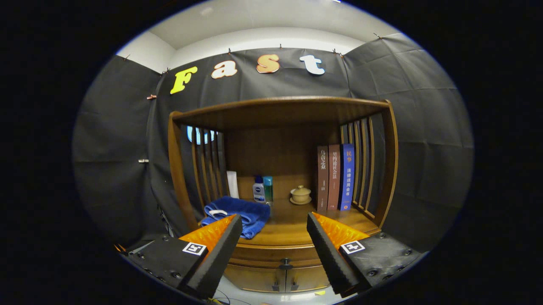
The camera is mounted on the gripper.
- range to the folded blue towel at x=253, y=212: 38.2cm
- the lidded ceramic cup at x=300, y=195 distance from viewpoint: 51.9cm
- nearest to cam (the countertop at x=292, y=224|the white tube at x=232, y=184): the countertop
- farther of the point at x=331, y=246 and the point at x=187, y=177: the point at x=187, y=177
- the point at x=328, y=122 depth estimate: 50.5cm
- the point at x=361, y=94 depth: 84.7cm
